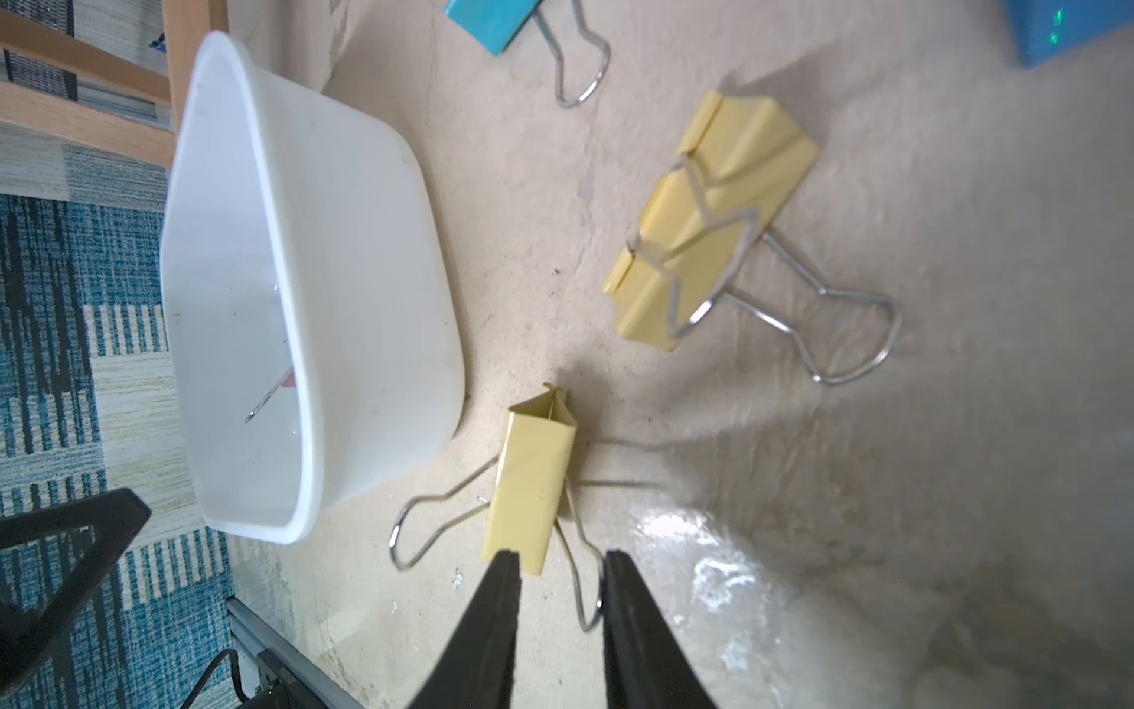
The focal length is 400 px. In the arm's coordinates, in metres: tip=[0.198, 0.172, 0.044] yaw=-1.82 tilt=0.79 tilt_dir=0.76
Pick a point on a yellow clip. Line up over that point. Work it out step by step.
Yellow clip: at (532, 484)
Where the gripper would land: (638, 521)
Gap right in the image ~ -0.020 m
Gap up in the image ~ 0.013 m
Image right, in the arm's axes = (cos(yaw), sin(yaw)) = (cos(-1.82), sin(-1.82)) = (-0.247, -0.969)
Image up, in the arm's axes = (-sin(yaw), cos(yaw)) = (0.969, -0.247)
Move = gap right * image right + gap up * image up = -0.020 * (-0.247, -0.969) + 0.013 * (0.969, -0.247) = (0.018, 0.016) m
Goal = tip + move = (0.198, 0.172) + (0.018, 0.016) = (0.216, 0.188) m
Distance to move = sqrt(0.018**2 + 0.016**2) = 0.024 m
Already lined up (within 0.02 m)? 0.024 >= 0.02, so no
